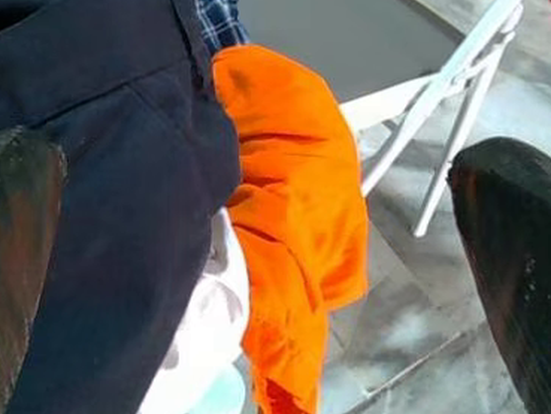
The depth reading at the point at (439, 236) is 1.11 metres.
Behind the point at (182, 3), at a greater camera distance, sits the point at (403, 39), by 0.54 metres.
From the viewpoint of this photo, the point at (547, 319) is 0.08 metres away.
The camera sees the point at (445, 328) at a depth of 0.99 metres.
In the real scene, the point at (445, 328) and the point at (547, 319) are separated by 0.95 metres, point to point.
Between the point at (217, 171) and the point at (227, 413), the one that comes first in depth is the point at (217, 171).
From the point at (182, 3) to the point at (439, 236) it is 0.96 metres.
